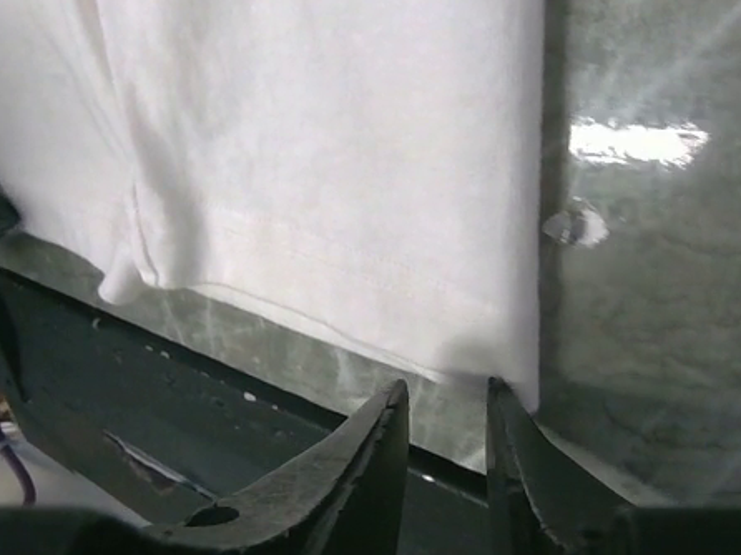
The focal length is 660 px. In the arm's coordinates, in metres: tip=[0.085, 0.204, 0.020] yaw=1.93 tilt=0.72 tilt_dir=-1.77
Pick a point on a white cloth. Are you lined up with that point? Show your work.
White cloth: pixel (273, 118)
Spot straight below the gripper: (463, 386)
Error right in the image ≈ -0.055 m
Error up in the image ≈ 0.055 m
Image right, in the arm's axes = (cos(yaw), sin(yaw)) = (cos(1.93), sin(1.93)) = (-0.352, 0.936)
Image up, in the arm's axes = (-sin(yaw), cos(yaw)) = (-0.936, -0.352)
Move = error right × image right + error up × image up = -0.055 × (-0.352, 0.936) + 0.055 × (-0.936, -0.352) = (-0.032, -0.071) m
Goal = tip + move = (0.085, 0.204) + (-0.032, -0.071) = (0.053, 0.133) m
Length of the move = √((-0.032)² + (-0.071)²) = 0.078 m
Lined up (within 0.02 m)? 0.078 ≥ 0.02, so no
